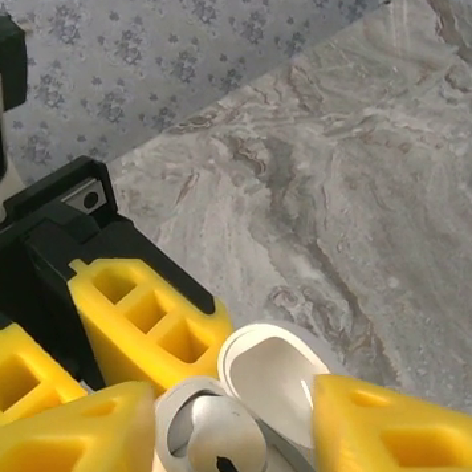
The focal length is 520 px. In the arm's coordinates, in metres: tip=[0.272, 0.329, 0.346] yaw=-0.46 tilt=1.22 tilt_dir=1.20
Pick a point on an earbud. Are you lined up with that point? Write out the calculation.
Earbud: at (215, 444)
Spot straight below the gripper: (242, 417)
Offset right in the picture ≈ -0.004 m
Offset up in the picture ≈ -0.004 m
Picture right, in the arm's axes = (cos(yaw), sin(yaw)) = (cos(-0.46), sin(-0.46)) = (0.896, -0.444)
Picture up, in the arm's axes = (-sin(yaw), cos(yaw)) = (0.444, 0.896)
Move = offset right * picture right + offset up * picture up = -0.004 * (0.896, -0.444) + (-0.004) * (0.444, 0.896) = (-0.005, -0.002) m
Target = tip + move = (0.272, 0.329) + (-0.005, -0.002) = (0.267, 0.327) m
Distance to move = sqrt((-0.005)^2 + (-0.002)^2) = 0.005 m
Lined up (within 0.02 m)? 0.005 < 0.02, so yes
